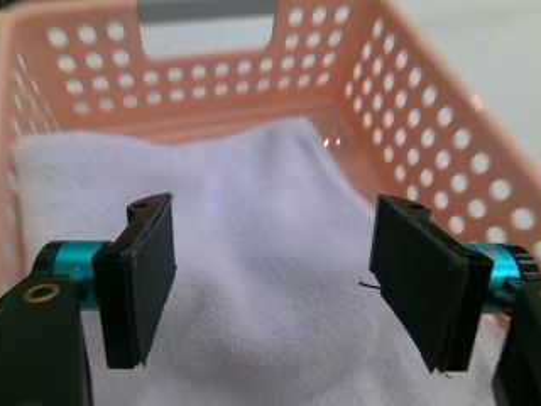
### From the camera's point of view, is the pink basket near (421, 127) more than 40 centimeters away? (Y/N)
N

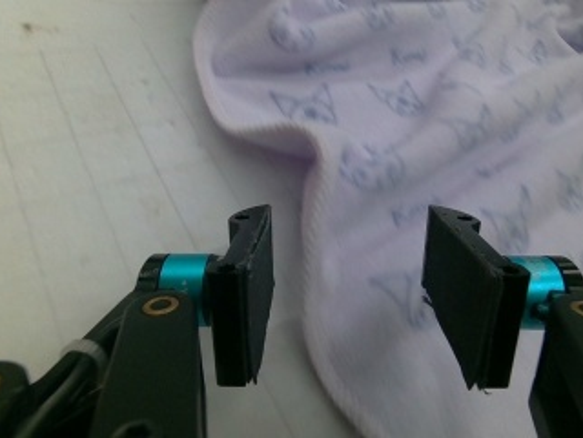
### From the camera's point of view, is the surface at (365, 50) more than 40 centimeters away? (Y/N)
N

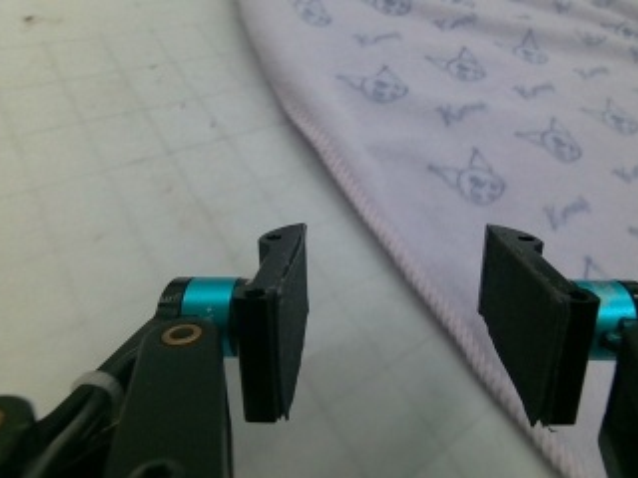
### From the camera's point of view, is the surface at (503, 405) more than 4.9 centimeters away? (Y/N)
Y

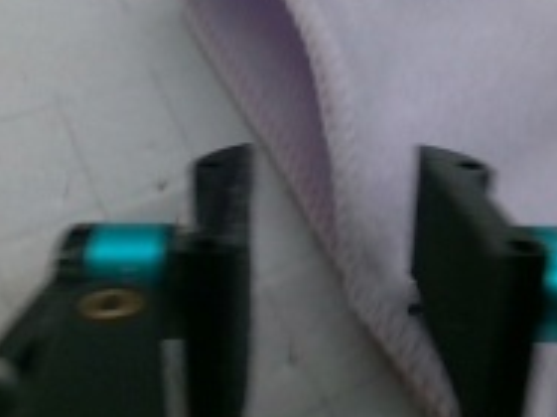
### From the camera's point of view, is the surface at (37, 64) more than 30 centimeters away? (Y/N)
N

